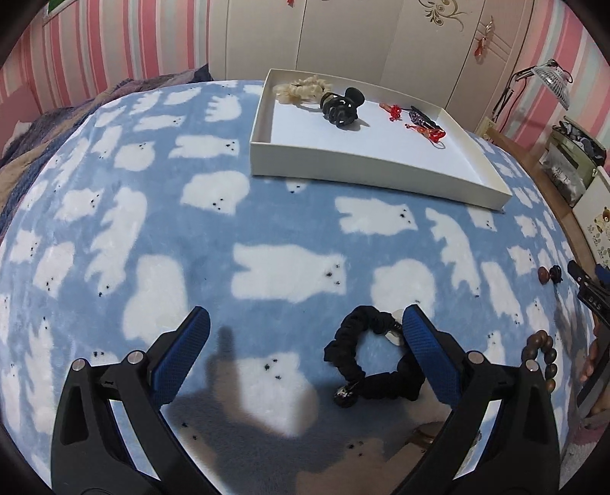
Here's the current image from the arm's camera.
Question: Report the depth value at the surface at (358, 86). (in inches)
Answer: About 13 in.

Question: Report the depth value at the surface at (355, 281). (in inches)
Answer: About 6 in.

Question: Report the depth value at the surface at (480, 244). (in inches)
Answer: About 8 in.

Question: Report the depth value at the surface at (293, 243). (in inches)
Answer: About 7 in.

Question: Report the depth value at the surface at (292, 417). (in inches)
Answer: About 4 in.

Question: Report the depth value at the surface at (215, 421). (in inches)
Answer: About 4 in.

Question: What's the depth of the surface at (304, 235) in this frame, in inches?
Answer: About 7 in.

